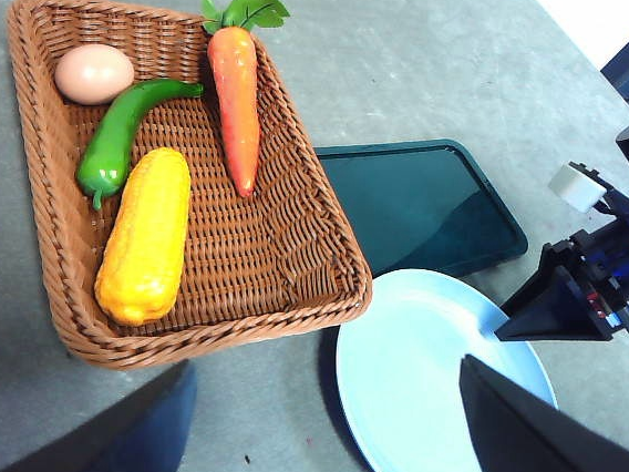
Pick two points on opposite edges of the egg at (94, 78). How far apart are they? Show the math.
Real size ≈ 4.3 cm
Edges: (94, 44), (94, 104)
Size in the image = 104 − 44 = 60 px
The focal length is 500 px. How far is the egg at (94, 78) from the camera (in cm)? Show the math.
Distance = focal length × real size ÷ size in the image = 500 × 4.3 ÷ 60 = 35.8 cm
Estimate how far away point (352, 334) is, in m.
0.385
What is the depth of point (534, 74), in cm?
83.7
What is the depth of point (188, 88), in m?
0.438
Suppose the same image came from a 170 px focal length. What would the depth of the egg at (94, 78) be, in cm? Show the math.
Distance = focal length × real size ÷ size in the image = 170 × 4.3 ÷ 60 = 12.2 cm
